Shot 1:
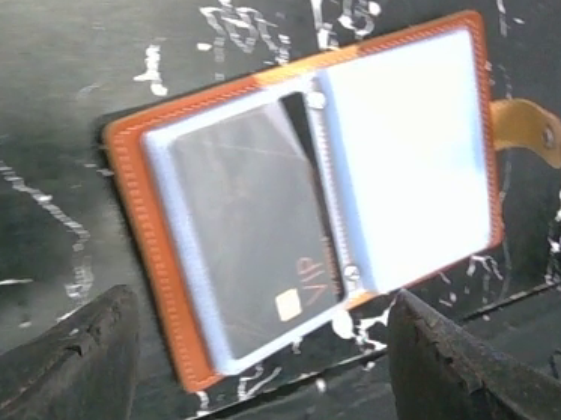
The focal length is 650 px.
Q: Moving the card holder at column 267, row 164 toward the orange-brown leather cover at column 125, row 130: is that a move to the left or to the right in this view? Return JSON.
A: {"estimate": "left"}
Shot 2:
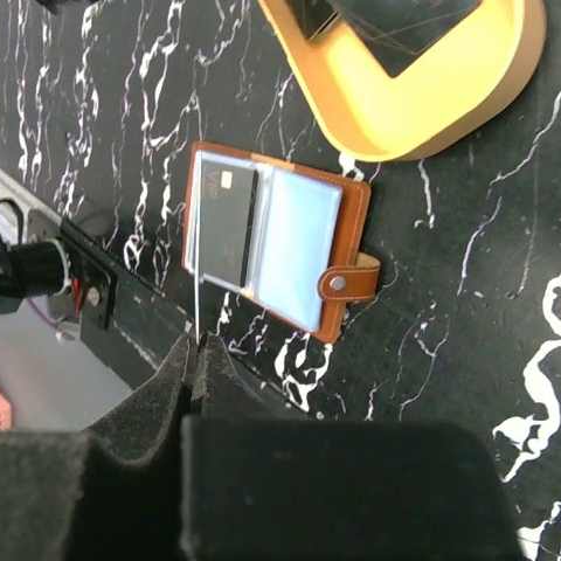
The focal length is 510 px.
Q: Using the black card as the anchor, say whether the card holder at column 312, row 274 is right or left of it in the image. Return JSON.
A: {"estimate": "right"}
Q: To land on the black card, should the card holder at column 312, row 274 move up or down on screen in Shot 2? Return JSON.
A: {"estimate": "up"}
